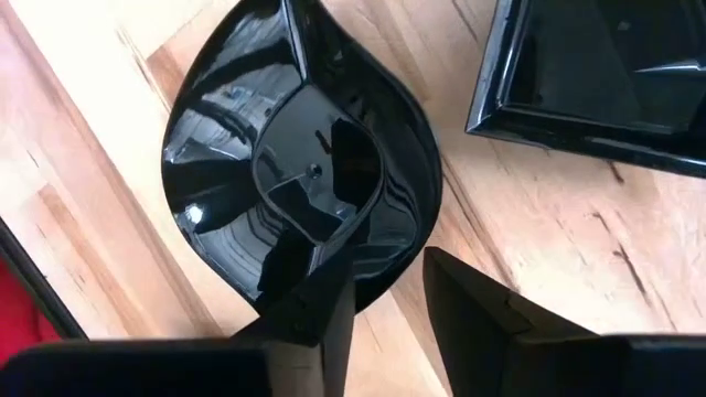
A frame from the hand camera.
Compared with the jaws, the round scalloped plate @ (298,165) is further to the left in the image.
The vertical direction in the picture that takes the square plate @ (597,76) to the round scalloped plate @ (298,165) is down.
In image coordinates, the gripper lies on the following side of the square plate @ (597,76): left.
